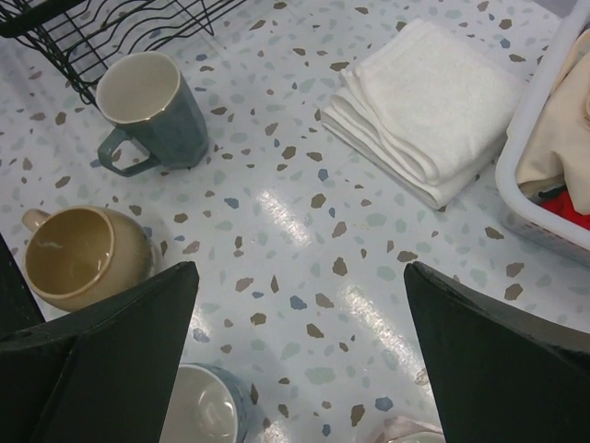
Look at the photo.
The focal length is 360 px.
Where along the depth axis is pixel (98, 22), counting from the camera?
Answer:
approximately 52.8cm
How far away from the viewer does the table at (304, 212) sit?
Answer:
approximately 39.8cm
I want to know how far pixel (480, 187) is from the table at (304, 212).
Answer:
approximately 19.2cm
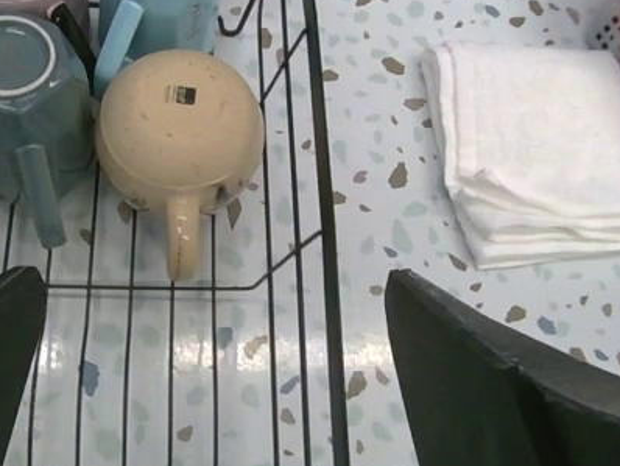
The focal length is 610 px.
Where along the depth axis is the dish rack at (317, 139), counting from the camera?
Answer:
approximately 30.1cm
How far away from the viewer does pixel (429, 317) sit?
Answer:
approximately 12.4cm
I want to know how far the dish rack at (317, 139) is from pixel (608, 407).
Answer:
approximately 23.7cm
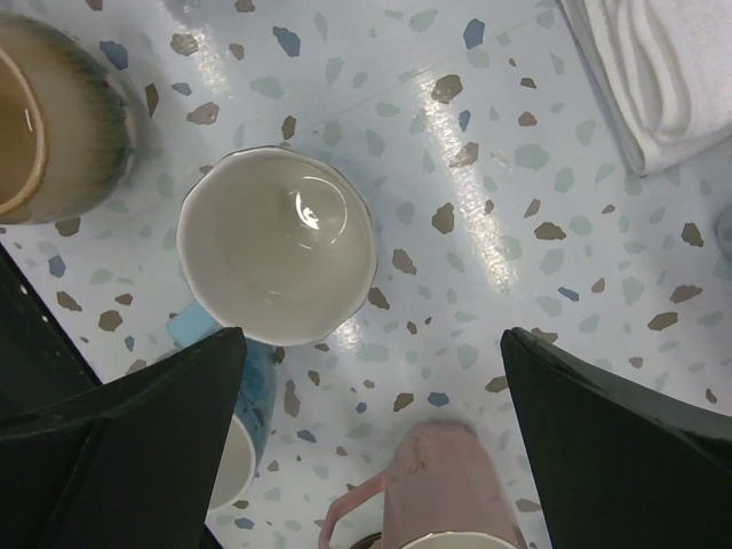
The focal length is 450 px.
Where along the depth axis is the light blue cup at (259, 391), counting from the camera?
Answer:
approximately 24.9cm
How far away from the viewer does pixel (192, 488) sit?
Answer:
approximately 10.8cm
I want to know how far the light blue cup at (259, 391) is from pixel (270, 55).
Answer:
approximately 19.4cm
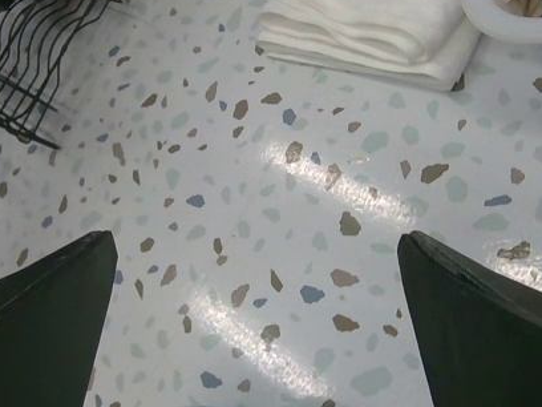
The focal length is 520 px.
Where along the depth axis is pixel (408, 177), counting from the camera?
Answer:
approximately 37.0cm
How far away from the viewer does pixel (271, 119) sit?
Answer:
approximately 43.8cm
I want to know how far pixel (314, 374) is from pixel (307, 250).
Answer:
approximately 8.7cm
